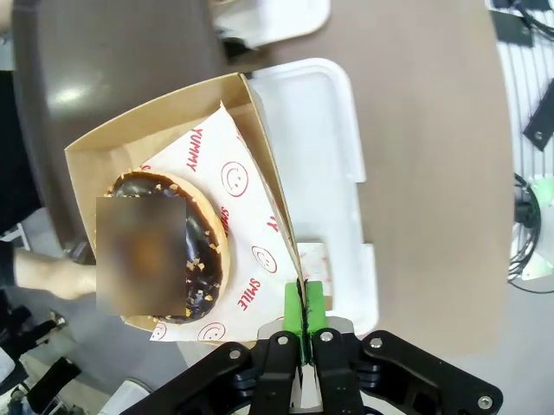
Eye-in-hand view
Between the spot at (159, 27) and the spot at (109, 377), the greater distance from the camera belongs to the spot at (109, 377).
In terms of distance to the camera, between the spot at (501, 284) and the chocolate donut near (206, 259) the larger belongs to the spot at (501, 284).
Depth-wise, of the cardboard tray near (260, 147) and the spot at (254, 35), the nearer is the cardboard tray near (260, 147).
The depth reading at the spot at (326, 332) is 11.0 cm.
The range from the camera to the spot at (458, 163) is 40.8 cm.
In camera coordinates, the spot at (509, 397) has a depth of 99.7 cm.
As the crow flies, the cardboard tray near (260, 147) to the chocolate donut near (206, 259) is 6.7 cm.
